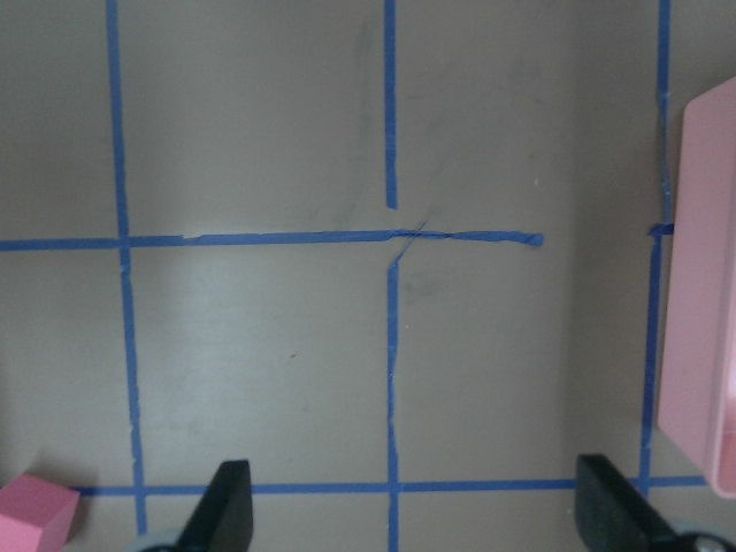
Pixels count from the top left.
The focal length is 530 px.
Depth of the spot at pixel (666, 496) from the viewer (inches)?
19.9 inches

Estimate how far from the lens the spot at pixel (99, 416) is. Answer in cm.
50.2 centimetres

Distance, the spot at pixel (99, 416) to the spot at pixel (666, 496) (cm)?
54.2 centimetres

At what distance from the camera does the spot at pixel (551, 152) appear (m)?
0.470 metres

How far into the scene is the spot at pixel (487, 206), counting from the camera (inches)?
18.8 inches

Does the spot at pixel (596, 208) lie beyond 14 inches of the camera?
yes

